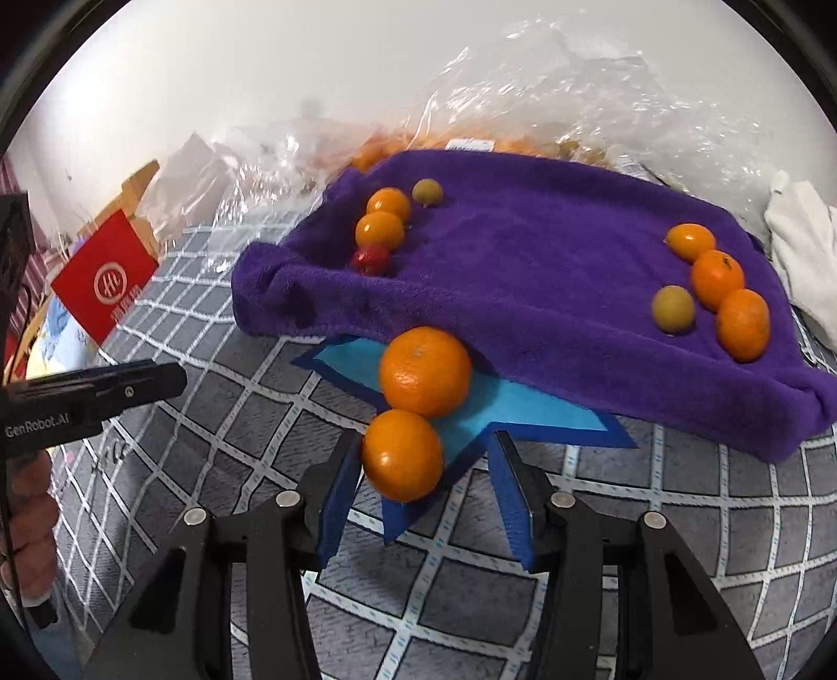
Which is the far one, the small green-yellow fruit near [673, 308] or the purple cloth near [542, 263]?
The purple cloth.
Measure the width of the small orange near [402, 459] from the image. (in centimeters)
3cm.
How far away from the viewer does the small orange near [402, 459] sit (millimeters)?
103mm.
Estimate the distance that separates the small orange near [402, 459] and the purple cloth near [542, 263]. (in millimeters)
152mm.
